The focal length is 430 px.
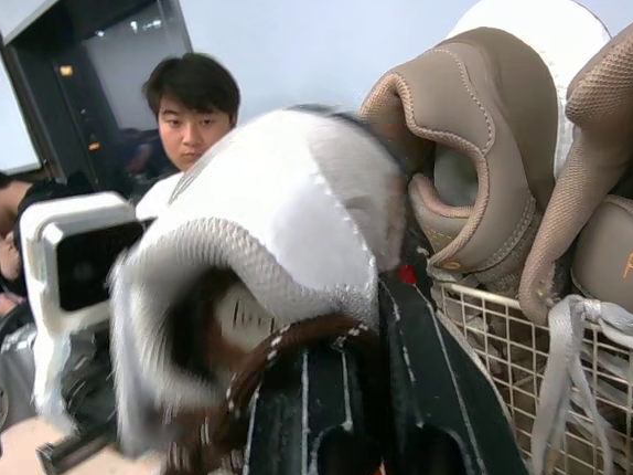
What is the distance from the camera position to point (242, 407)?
62 mm

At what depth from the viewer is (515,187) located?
18.1 centimetres

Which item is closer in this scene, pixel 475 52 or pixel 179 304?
pixel 179 304

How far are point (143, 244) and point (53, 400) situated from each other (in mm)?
156

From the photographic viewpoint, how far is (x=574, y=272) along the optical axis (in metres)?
0.164

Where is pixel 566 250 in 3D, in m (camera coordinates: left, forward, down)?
(-0.096, 0.164, 0.005)

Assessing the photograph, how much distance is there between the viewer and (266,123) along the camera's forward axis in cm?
9.7

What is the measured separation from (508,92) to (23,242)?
221mm

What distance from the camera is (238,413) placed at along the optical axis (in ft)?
0.205

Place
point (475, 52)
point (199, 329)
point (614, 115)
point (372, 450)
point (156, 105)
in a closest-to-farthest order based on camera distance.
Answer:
point (372, 450), point (199, 329), point (614, 115), point (475, 52), point (156, 105)

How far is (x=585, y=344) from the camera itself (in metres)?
0.156

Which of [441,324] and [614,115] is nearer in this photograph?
[441,324]

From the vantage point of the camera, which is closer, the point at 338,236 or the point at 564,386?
the point at 338,236

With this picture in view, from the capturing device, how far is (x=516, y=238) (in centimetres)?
18.7

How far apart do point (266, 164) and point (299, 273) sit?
0.070 feet

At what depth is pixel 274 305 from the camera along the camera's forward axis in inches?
2.55

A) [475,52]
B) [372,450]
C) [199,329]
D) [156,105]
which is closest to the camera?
[372,450]

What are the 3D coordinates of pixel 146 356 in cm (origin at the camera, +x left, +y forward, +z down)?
(3.0, 7.4, 2.1)

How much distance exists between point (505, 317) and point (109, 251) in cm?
18.8

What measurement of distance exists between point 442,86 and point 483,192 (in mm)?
47

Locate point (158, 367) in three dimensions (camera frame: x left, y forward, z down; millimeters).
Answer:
(28, 75, 23)

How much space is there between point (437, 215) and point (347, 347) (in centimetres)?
15.7

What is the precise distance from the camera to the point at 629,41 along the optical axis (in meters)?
0.122
